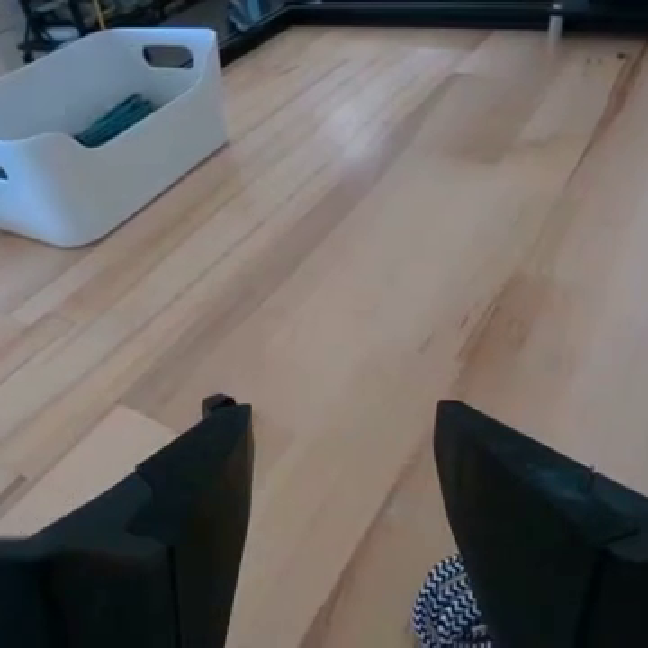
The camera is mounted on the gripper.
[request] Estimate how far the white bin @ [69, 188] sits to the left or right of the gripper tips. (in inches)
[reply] It comes to 6.2 inches left.
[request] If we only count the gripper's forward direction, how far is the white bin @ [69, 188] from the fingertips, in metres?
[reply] Around 0.284 metres to go.
